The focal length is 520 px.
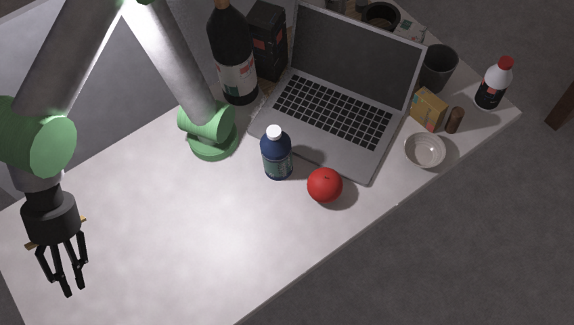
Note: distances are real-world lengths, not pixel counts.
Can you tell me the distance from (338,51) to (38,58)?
2.258 ft

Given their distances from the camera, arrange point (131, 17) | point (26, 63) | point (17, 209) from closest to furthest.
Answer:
point (131, 17) < point (17, 209) < point (26, 63)

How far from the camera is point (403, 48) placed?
3.612 feet

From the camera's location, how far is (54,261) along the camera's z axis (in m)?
0.811

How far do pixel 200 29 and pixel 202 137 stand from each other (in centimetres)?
56.3

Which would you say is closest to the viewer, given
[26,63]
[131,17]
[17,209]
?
[131,17]

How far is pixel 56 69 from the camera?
0.665 meters

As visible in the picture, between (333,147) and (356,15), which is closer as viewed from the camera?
(333,147)

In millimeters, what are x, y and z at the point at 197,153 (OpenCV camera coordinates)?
(-203, -21, 1172)

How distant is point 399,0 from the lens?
2500 mm

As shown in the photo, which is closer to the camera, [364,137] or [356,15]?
[364,137]

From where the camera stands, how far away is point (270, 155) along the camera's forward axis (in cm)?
106.1

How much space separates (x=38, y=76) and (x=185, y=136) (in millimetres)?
569

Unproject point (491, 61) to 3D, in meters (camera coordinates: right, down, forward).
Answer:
(0.913, -0.448, 2.304)

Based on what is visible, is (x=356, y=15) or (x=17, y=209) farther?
(x=356, y=15)

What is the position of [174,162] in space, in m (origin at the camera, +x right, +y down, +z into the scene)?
(-0.261, -0.001, 1.196)

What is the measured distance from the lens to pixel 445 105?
113.0 cm

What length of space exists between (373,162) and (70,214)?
0.655 meters

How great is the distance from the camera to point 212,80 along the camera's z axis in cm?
180.2

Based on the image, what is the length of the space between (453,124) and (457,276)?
0.898 meters

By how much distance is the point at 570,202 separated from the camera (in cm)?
198.1

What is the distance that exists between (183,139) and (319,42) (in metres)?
0.392

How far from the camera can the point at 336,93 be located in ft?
4.093
